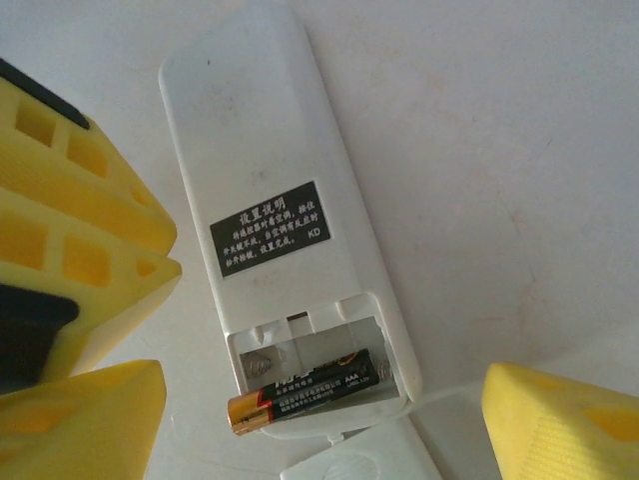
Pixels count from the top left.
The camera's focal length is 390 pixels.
distance from camera to the loose white battery cover at pixel (x=349, y=463)? Answer: Its depth is about 0.118 meters.
Pick the nearer of the surface at (x=165, y=267) and the white remote control at pixel (x=260, y=150). Answer: It looks like the surface at (x=165, y=267) is nearer.
Who is nearer to the camera, the surface at (x=510, y=29) or the surface at (x=190, y=291)? Answer: Looks like the surface at (x=510, y=29).
Need the farther of the surface at (x=135, y=164) and the surface at (x=313, y=285) from the camera. Answer: I'd go with the surface at (x=135, y=164).
Which of the surface at (x=60, y=25) or the surface at (x=235, y=57) is the shorter distance from the camera? Answer: The closer one is the surface at (x=235, y=57).
Distance from the white remote control at pixel (x=260, y=150) to the surface at (x=165, y=267)? Answer: Looks like 0.045 meters.
